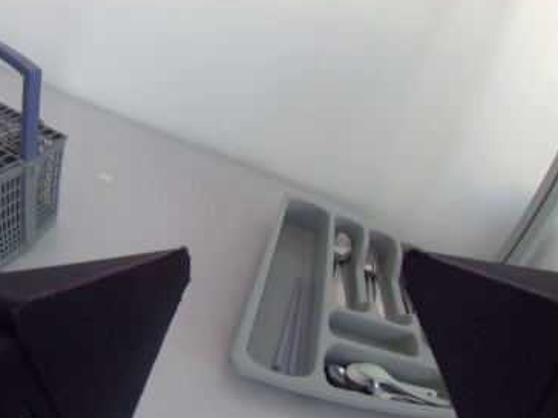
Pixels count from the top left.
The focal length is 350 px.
1. The spot at (238, 400) — depth in centimetres? Roughly is fine.
30 cm
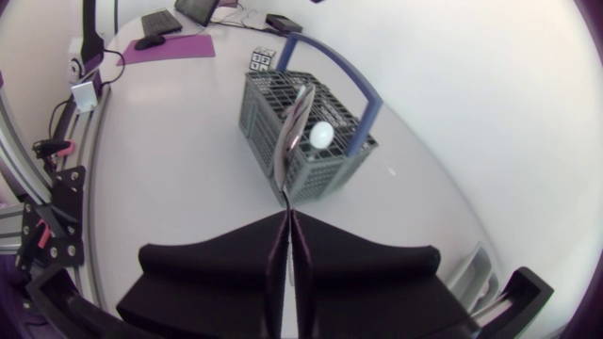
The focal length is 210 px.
2. The spot at (454, 170) — depth in centimetres? Roughly is fine.
56 cm
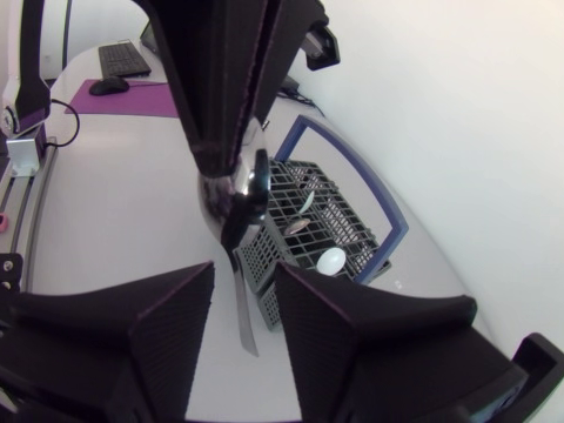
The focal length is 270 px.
3. The spot at (222, 256) — depth in centimetres? Roughly is fine.
39 cm
